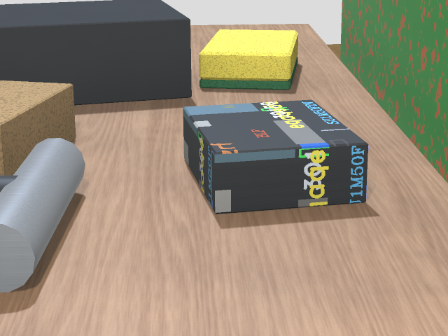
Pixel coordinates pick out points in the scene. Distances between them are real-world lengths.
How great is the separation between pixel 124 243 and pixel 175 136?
0.161 meters

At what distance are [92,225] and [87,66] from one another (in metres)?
0.220

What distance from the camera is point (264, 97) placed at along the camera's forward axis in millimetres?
616

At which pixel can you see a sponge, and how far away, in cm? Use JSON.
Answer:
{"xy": [249, 59], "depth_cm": 63.3}

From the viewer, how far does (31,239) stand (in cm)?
32.8

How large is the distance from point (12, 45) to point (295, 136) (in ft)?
0.773

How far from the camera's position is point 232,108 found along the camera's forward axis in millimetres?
470

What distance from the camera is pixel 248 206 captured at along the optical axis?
0.407 metres

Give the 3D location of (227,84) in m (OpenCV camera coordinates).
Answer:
(0.003, -0.058, 0.640)

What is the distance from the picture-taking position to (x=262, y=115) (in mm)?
456

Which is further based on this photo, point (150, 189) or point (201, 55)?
point (201, 55)

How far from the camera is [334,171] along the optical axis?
41.0 centimetres

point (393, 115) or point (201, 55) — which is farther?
point (393, 115)

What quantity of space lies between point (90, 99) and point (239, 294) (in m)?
0.300

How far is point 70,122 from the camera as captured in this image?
1.680 feet

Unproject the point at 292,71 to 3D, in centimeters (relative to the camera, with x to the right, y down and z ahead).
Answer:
(4.8, -6.9, 65.1)

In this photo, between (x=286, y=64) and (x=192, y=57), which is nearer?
(x=286, y=64)

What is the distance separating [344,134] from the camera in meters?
0.423
